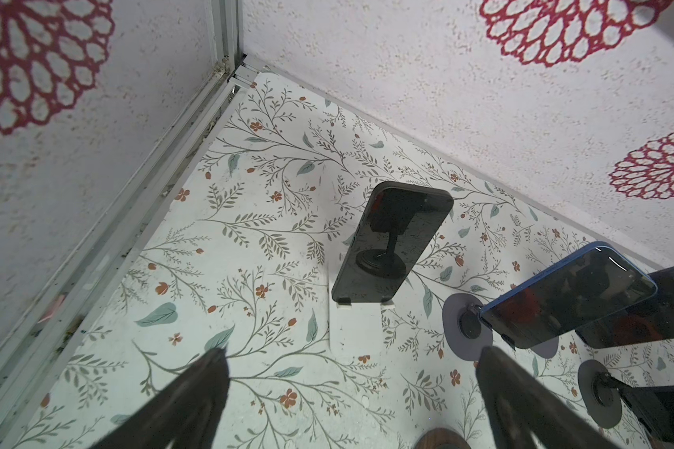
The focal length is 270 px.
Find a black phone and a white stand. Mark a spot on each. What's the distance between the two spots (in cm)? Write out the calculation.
Black phone: at (670, 322), depth ≈ 29.6 cm
White stand: at (356, 318), depth ≈ 31.0 cm
Offset across the image ≈ 35.1 cm
Depth offset = 31.0 - 29.6 = 1.4 cm
Straight-line distance = √(offset across the image² + depth offset²) = √(35.1² + 1.4²) = 35.1 cm
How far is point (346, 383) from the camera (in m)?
0.29
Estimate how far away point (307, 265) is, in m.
0.32
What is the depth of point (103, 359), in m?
0.23
